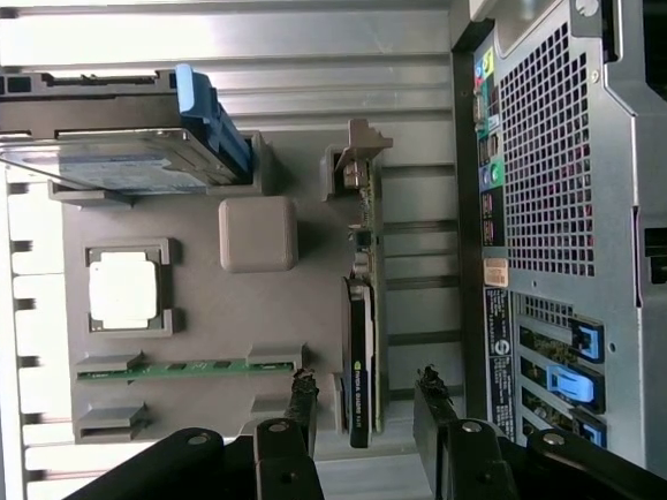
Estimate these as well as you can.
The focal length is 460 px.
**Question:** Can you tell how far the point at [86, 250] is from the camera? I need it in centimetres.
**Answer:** 29.9 cm

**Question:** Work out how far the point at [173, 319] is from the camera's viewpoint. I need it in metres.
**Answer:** 0.302 m

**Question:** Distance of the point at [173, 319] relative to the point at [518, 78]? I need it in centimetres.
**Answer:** 25.5 cm

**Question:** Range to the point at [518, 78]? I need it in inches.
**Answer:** 9.4 in

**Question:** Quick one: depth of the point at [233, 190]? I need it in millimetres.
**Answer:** 283 mm

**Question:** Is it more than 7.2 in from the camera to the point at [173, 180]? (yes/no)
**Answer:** yes

